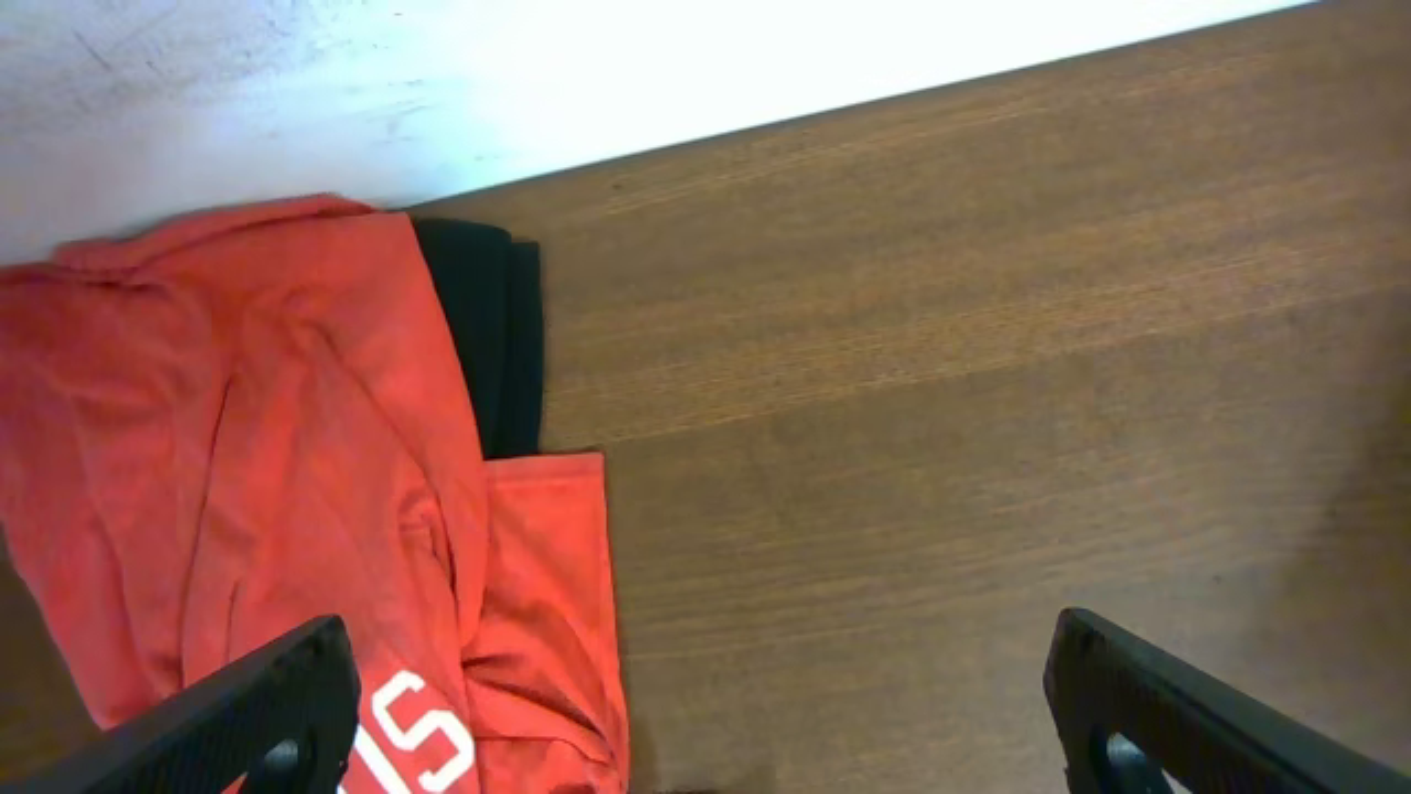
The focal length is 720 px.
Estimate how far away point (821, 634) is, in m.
0.323
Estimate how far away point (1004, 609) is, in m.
0.317
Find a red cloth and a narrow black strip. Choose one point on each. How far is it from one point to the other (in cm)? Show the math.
Red cloth: pixel (223, 486), depth ≈ 33.5 cm
Narrow black strip: pixel (490, 312), depth ≈ 35.8 cm
Offset across the image ≈ 14.7 cm
Depth offset = 35.8 - 33.5 = 2.3 cm
Distance = sqrt(offset across the image^2 + depth offset^2) = sqrt(14.7^2 + 2.3^2) = 14.9 cm
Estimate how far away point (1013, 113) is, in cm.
35.9
